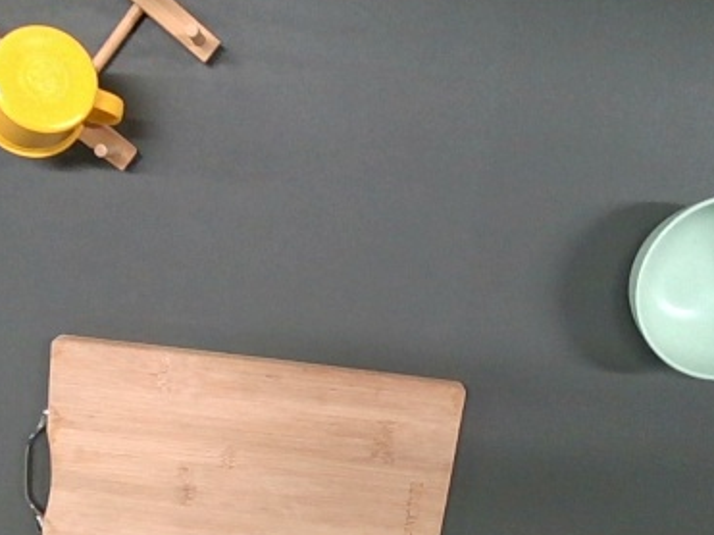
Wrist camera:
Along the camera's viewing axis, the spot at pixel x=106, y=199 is 0.563 m out.
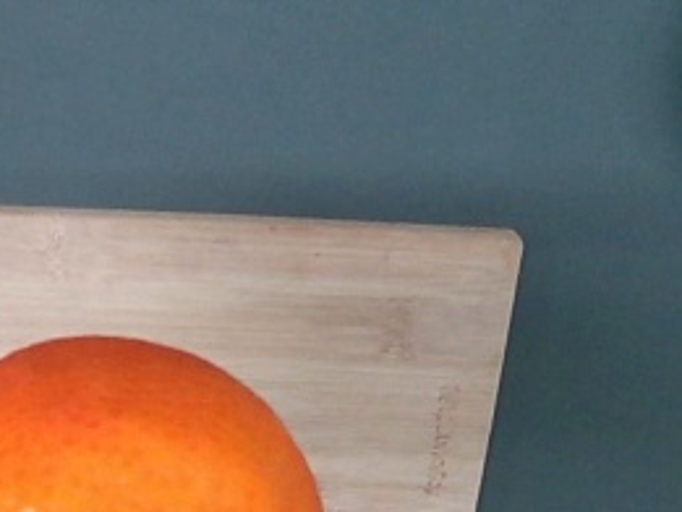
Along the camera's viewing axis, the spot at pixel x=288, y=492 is 0.134 m out.
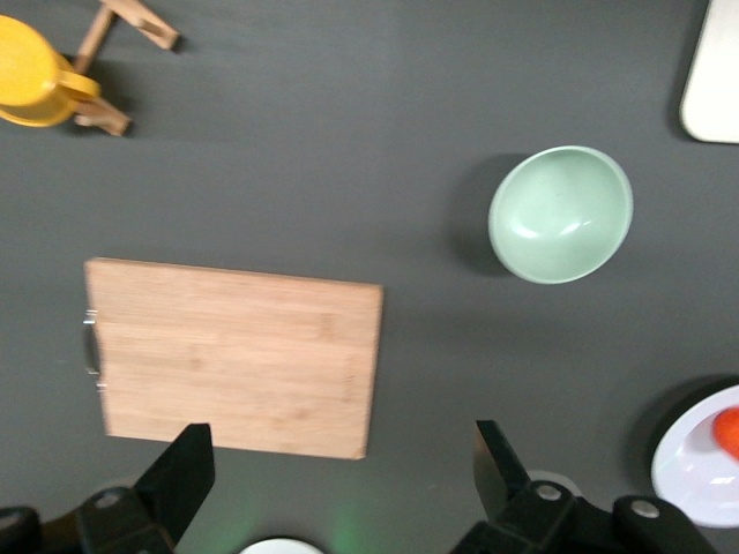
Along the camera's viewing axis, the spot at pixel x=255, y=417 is 0.561 m out.
